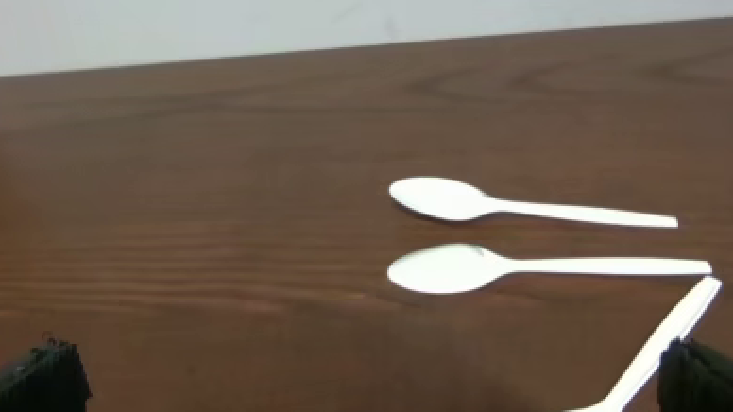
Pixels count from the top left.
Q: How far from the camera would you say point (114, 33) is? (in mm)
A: 612 mm or so.
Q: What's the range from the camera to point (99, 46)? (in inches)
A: It's about 24.5 in away.
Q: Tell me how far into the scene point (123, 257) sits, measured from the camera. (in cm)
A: Roughly 39.0 cm.
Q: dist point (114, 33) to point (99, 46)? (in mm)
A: Roughly 25 mm.
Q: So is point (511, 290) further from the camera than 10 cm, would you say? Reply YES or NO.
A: YES
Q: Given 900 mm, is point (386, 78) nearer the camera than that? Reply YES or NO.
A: YES
